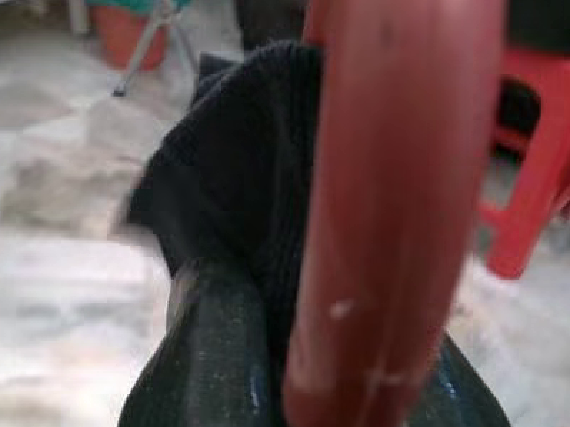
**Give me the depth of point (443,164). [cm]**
5.4 cm or so.

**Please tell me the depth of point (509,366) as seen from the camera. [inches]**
Around 38.5 in.

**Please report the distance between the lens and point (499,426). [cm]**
6.5 cm.

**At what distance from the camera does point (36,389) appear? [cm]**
It's 85.1 cm away.

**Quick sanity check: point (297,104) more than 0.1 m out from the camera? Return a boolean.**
False

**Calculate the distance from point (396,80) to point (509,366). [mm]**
It comes to 1029 mm.

